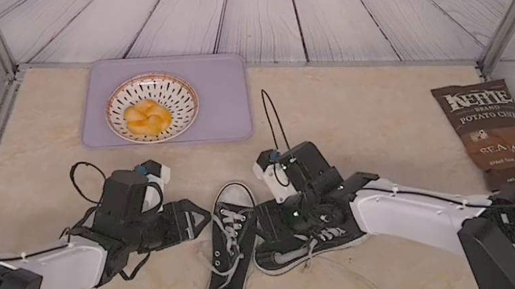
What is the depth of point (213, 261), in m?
0.885
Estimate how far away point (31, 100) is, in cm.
119.2
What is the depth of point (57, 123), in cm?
112.6
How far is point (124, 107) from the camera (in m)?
1.128
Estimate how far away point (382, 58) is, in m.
1.268
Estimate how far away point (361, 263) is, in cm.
90.9
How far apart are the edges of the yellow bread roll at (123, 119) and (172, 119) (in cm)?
10.4
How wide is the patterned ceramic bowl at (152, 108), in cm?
18.7
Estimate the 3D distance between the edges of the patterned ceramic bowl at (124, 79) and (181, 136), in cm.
19.9
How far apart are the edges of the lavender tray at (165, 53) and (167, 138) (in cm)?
24.6
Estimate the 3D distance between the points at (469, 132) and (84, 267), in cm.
84.1
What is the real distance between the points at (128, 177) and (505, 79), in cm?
93.4
